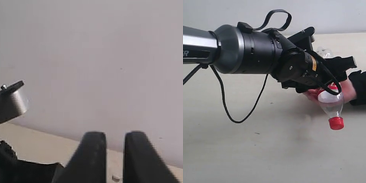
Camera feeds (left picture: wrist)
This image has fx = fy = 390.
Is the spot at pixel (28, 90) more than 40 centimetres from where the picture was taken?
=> Yes.
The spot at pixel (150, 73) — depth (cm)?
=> Depth: 70.5 centimetres.
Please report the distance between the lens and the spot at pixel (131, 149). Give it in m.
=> About 0.104 metres.
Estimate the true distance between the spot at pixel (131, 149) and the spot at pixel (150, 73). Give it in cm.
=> Somewhere around 61.1 centimetres.
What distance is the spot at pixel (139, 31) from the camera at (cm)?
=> 68.5 centimetres, roughly.
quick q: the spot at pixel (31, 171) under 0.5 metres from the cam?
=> Yes.
